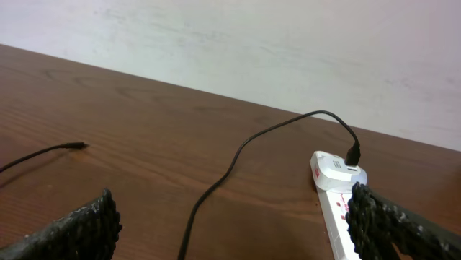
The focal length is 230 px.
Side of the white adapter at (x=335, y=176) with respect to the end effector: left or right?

Right

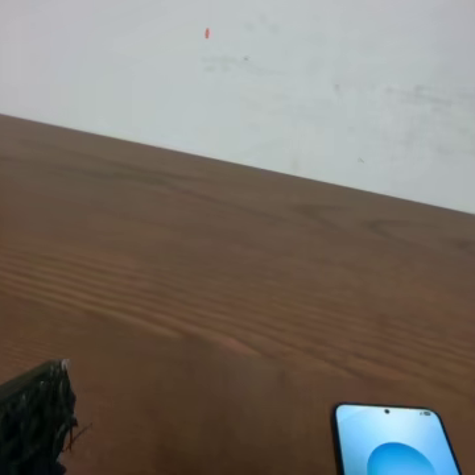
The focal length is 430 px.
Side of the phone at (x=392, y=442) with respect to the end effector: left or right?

Right

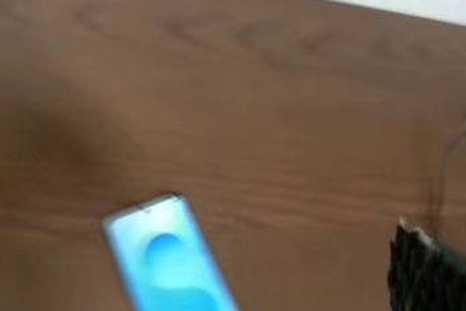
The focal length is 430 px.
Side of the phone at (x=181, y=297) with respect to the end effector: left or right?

Left

